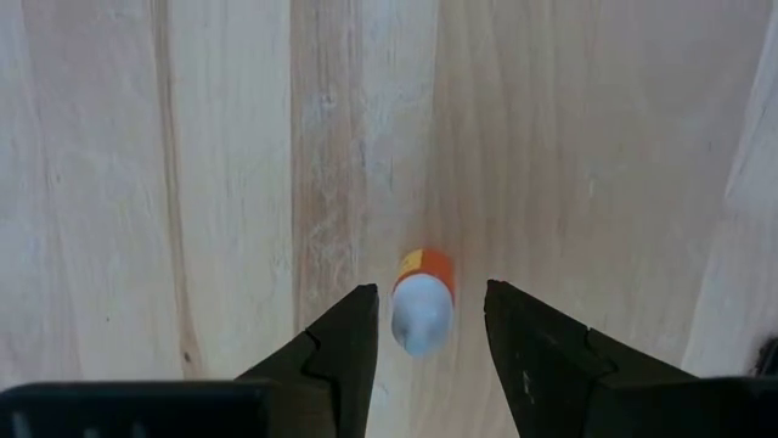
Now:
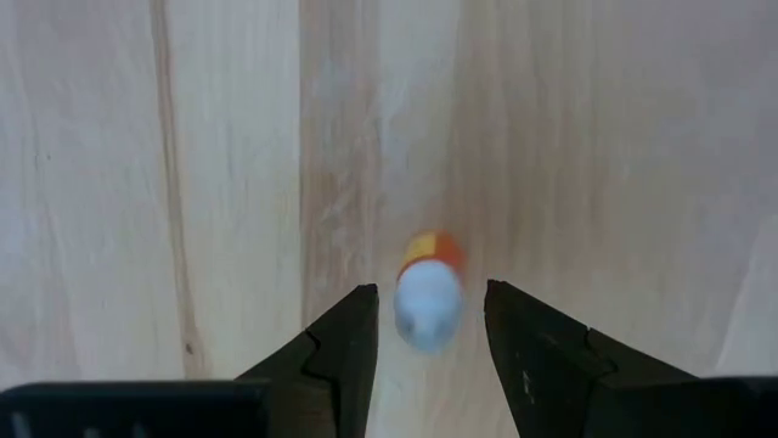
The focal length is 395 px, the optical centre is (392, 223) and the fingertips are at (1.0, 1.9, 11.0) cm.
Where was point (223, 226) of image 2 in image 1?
[220, 242]
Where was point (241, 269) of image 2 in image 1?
[237, 282]
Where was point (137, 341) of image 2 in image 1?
[138, 350]
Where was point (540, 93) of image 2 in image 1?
[510, 118]
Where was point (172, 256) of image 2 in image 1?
[172, 270]
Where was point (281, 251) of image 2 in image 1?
[275, 264]
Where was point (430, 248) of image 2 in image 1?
[417, 263]
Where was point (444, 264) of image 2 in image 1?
[431, 276]
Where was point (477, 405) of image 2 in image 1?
[461, 407]
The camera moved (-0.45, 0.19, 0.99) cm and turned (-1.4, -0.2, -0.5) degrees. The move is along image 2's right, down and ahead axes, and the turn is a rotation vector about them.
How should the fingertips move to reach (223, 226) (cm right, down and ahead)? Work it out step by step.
Same point in image 1: (220, 242)
Lens distortion: small
With the camera's turn undone = (220, 242) rotated by (1.4, 0.2, 0.5) degrees = (222, 231)
Disparity in y = 231 - 226 = 5 px, too small to triangulate
Estimated depth ≈ 13.4 cm
Right of the camera = (x - centre x) * depth / focal length = (223 - 392) * 13.4 / 395 = -5.7 cm
Down from the camera = (y - centre y) * depth / focal length = (226 - 223) * 13.4 / 395 = 0.1 cm
Offset = (right, down, depth) - fingertips = (-5.7, 0.1, 13.4) - (1.0, 1.9, 11.0) = (-6.7, -1.8, 2.4) cm
Between the fingers? no
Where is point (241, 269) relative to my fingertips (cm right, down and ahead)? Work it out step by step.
Same point in image 1: (237, 282)
Lens distortion: small
With the camera's turn undone = (237, 282) rotated by (1.4, 0.2, 0.5) degrees = (239, 271)
Disparity in x = 239 - 241 = -2 px, too small to triangulate
Estimated depth ≈ 13.8 cm
Right of the camera = (x - centre x) * depth / focal length = (241 - 392) * 13.8 / 395 = -5.3 cm
Down from the camera = (y - centre y) * depth / focal length = (269 - 223) * 13.8 / 395 = 1.6 cm
Offset = (right, down, depth) - fingertips = (-5.3, 1.6, 13.8) - (1.0, 1.9, 11.0) = (-6.3, -0.3, 2.8) cm
Between the fingers? no
